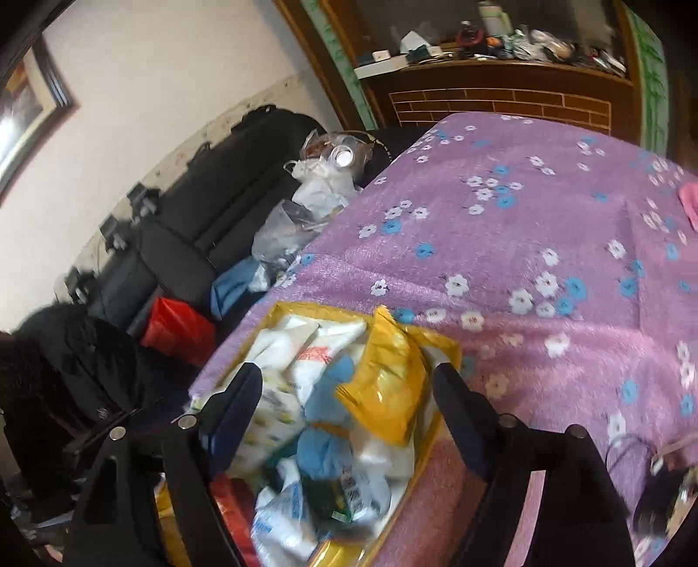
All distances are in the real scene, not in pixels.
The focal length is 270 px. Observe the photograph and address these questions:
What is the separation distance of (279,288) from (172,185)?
1.033 meters

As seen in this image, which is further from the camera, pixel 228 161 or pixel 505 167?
pixel 228 161

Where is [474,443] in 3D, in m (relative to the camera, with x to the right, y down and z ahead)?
(0.040, 0.047, 0.068)

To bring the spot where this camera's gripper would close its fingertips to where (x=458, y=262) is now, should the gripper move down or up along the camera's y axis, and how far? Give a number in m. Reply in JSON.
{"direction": "up", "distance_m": 0.068}

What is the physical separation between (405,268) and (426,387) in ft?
0.469

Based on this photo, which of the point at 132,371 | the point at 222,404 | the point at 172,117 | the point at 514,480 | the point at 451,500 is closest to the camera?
the point at 514,480

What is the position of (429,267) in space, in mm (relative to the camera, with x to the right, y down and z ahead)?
(83, -26, 262)

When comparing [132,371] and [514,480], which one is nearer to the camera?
[514,480]

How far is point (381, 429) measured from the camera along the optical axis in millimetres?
140

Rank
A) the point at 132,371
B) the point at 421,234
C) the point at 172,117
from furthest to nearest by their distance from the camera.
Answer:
the point at 172,117 > the point at 132,371 > the point at 421,234

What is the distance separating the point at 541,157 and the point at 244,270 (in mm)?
988

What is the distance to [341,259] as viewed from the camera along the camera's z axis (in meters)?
0.309

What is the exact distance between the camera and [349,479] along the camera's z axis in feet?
0.467

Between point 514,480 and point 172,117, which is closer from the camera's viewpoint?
point 514,480

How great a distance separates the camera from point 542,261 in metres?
0.211

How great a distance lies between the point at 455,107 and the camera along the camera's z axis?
840 millimetres

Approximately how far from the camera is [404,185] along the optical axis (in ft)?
1.177

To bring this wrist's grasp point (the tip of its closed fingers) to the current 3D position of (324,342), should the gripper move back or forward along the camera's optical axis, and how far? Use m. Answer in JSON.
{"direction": "forward", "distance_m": 0.083}

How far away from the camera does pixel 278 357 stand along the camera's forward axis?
0.689ft

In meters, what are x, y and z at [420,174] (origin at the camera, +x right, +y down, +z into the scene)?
(0.109, -0.179, 0.363)

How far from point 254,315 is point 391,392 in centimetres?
21.9

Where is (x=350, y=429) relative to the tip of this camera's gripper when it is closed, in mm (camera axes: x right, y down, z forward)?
(1, 46, 20)

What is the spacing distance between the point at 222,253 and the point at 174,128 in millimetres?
699

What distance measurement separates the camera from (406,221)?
310 millimetres

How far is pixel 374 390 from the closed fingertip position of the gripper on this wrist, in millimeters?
29

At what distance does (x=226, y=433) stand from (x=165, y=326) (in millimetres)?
957

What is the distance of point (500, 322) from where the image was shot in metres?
0.178
